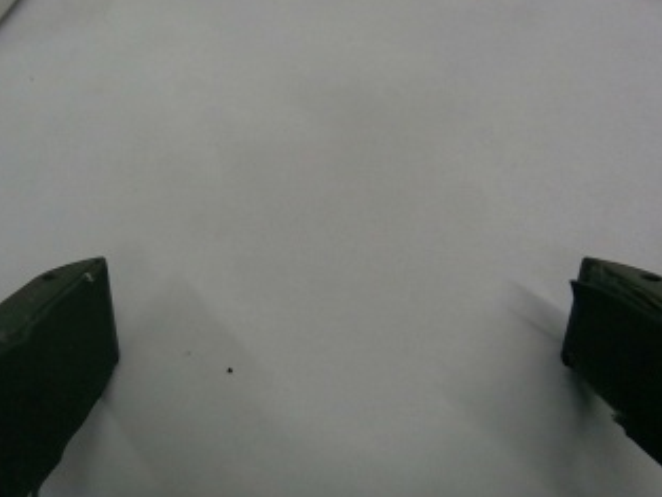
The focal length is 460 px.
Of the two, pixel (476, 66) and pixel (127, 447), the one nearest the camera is pixel (127, 447).
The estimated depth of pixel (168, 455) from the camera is 0.085 meters.
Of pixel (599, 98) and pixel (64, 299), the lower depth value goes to pixel (64, 299).
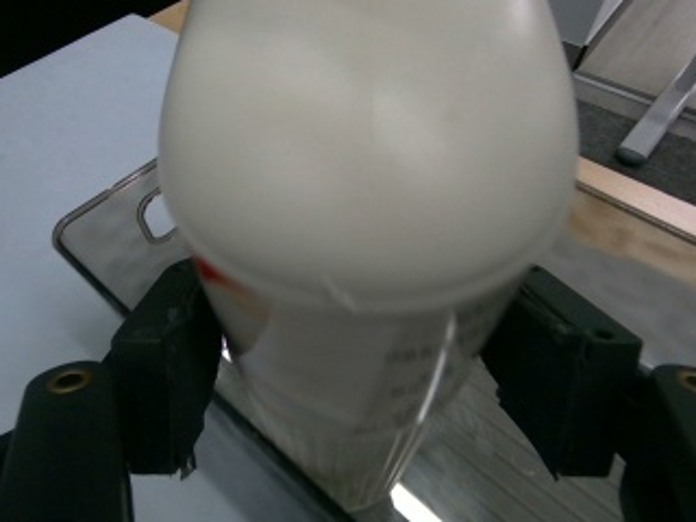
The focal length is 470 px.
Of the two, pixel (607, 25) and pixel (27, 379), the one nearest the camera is pixel (27, 379).
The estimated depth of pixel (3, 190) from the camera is 0.286 meters.
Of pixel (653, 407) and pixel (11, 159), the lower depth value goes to pixel (653, 407).
